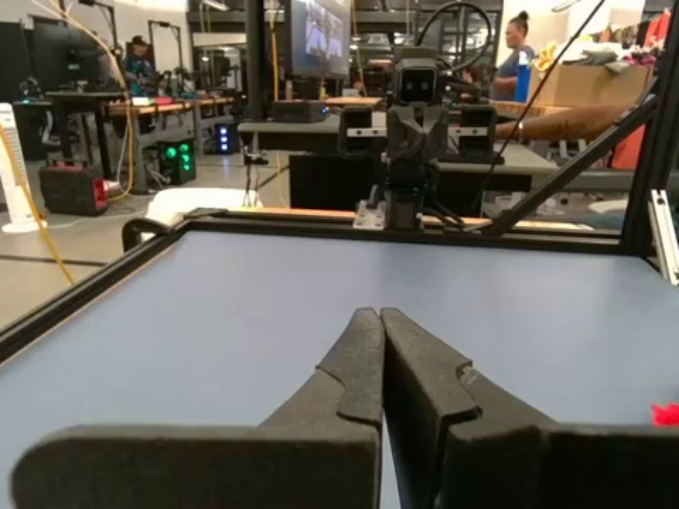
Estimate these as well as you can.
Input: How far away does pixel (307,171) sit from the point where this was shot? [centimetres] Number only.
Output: 164
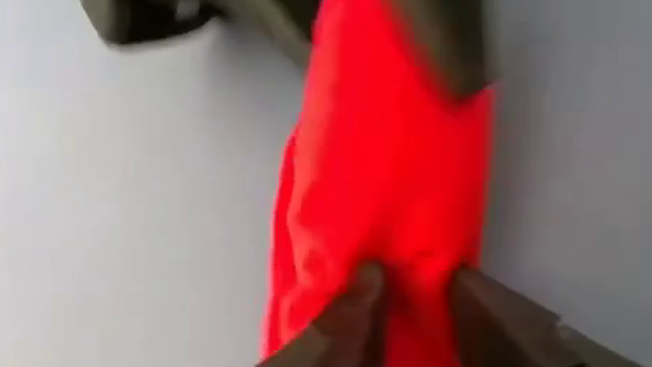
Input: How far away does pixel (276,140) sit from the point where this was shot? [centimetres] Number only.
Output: 17
